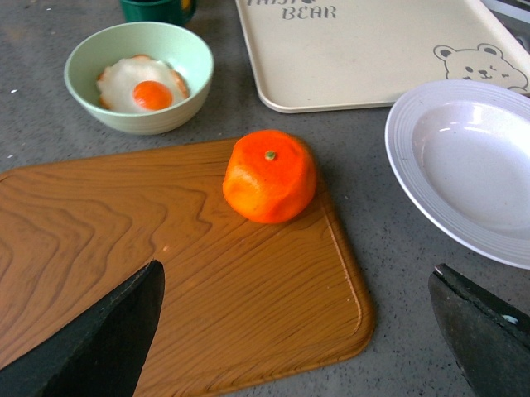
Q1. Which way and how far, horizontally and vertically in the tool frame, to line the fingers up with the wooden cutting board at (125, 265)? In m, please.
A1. It's 0.113 m left and 0.094 m down.

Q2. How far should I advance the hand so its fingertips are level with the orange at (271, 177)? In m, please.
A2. Around 0.133 m forward.

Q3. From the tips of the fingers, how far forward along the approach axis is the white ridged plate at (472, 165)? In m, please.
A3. 0.226 m ahead.

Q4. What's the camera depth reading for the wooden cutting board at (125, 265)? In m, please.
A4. It's about 0.247 m away.

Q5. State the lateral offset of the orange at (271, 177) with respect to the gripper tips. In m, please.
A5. I'd say 0.004 m left.

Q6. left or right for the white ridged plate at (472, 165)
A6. That's right.

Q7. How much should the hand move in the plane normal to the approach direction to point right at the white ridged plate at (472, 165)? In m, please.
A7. Move the gripper 0.200 m right and 0.062 m down.

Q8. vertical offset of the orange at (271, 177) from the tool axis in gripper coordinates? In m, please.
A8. The TCP, moving up or down in the gripper's own frame to center on the orange at (271, 177), needs to go 0.031 m down.

